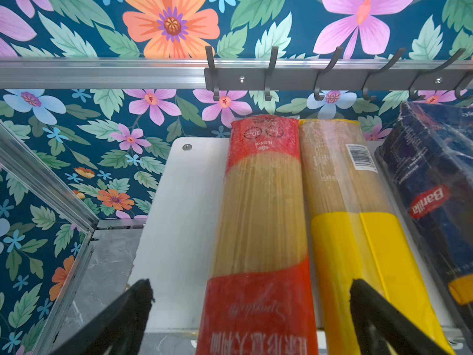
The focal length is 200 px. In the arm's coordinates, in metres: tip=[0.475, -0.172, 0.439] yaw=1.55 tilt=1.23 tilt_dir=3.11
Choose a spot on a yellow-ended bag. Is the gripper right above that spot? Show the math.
Yellow-ended bag: pixel (343, 196)
Where the gripper would land: (247, 314)
Error right in the image ≈ 0.086 m
Error up in the image ≈ 0.085 m
Image right, in the arm's axes = (cos(yaw), sin(yaw)) = (cos(1.55), sin(1.55)) = (0.021, 1.000)
Image up, in the arm's axes = (-sin(yaw), cos(yaw)) = (-1.000, 0.021)
Move = error right × image right + error up × image up = 0.086 × (0.021, 1.000) + 0.085 × (-1.000, 0.021) = (-0.083, 0.088) m
Goal = tip + move = (0.475, -0.172) + (-0.083, 0.088) = (0.392, -0.084) m
Length of the move = √((-0.083)² + 0.088²) = 0.121 m
Lined up (within 0.02 m)? 0.121 ≥ 0.02, so no
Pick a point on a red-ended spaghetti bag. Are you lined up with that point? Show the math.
Red-ended spaghetti bag: pixel (260, 211)
Where the gripper would land: (247, 314)
Error right in the image ≈ 0.010 m
Error up in the image ≈ 0.066 m
Image right, in the arm's axes = (cos(yaw), sin(yaw)) = (cos(1.55), sin(1.55)) = (0.021, 1.000)
Image up, in the arm's axes = (-sin(yaw), cos(yaw)) = (-1.000, 0.021)
Move = error right × image right + error up × image up = 0.010 × (0.021, 1.000) + 0.066 × (-1.000, 0.021) = (-0.066, 0.011) m
Goal = tip + move = (0.475, -0.172) + (-0.066, 0.011) = (0.409, -0.161) m
Length of the move = √((-0.066)² + 0.011²) = 0.067 m
Lined up (within 0.02 m)? 0.067 ≥ 0.02, so no
